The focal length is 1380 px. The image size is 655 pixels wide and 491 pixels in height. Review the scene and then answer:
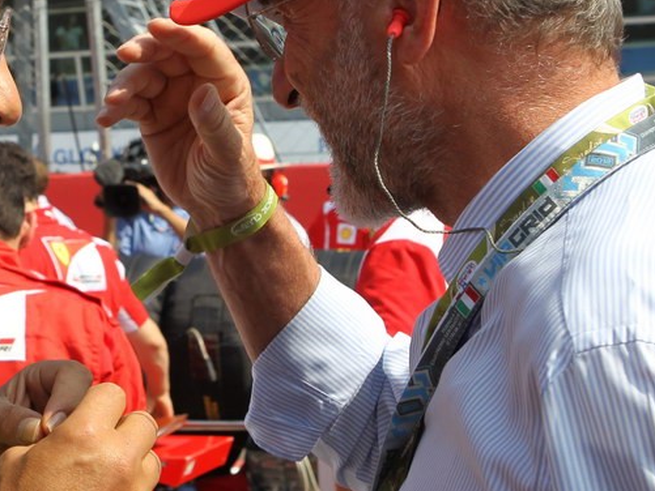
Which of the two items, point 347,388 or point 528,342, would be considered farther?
point 347,388

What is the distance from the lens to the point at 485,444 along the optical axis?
1.39 m

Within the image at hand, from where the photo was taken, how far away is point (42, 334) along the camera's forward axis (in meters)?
3.91

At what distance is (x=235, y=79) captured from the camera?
2.12 meters

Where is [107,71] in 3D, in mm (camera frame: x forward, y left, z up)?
(10769, 1734, 1381)

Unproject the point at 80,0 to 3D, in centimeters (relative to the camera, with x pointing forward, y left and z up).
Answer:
(2163, 393, 392)

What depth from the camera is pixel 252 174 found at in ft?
6.83

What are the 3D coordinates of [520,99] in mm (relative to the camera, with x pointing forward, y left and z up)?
(1670, -228, 174)

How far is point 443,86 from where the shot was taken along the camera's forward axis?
169 cm

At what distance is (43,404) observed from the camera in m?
1.77

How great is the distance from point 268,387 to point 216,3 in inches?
23.3

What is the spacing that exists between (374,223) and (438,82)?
298 mm

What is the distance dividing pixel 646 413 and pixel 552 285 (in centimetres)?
19

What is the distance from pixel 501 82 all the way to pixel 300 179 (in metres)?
8.55

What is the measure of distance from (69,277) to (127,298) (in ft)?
0.90

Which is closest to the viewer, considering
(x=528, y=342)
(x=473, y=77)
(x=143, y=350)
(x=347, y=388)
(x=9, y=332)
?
(x=528, y=342)

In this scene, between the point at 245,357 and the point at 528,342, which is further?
the point at 245,357

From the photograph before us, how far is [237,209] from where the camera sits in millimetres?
2073

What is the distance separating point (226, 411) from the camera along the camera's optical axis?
603 cm

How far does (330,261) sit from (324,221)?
1176 millimetres

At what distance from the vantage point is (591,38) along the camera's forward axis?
168 centimetres

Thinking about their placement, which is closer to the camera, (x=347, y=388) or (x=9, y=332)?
(x=347, y=388)

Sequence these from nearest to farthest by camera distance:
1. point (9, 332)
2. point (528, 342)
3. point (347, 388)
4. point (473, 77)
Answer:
1. point (528, 342)
2. point (473, 77)
3. point (347, 388)
4. point (9, 332)
